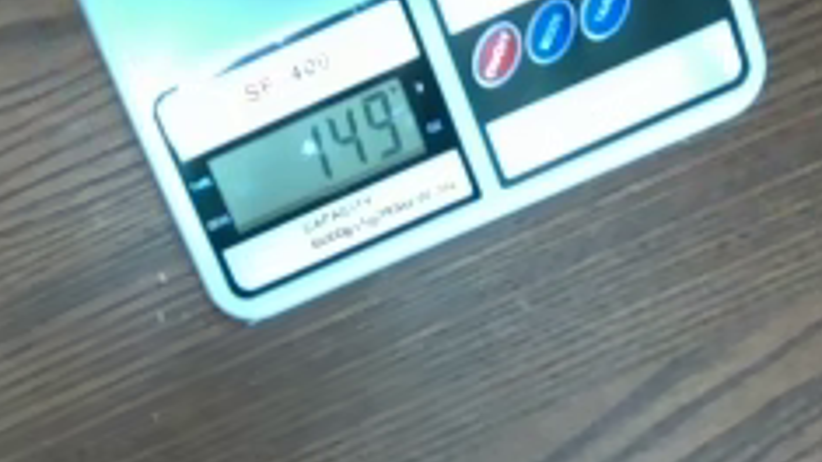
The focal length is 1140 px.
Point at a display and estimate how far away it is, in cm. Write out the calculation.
Pixel: (344, 141)
Edge pixels: (225, 196), (410, 114)
Span in the image = sqrt((410 - 225)**2 + (196 - 114)**2) = 202 px
True span ~ 5.1 cm
Distance = focal length * true span / span in the image = 1140 * 5.1 / 202 = 28.8 cm
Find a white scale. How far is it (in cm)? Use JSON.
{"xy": [414, 43], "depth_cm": 28.2}
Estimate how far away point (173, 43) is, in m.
0.283
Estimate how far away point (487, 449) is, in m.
0.314
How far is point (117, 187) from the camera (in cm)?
30.8
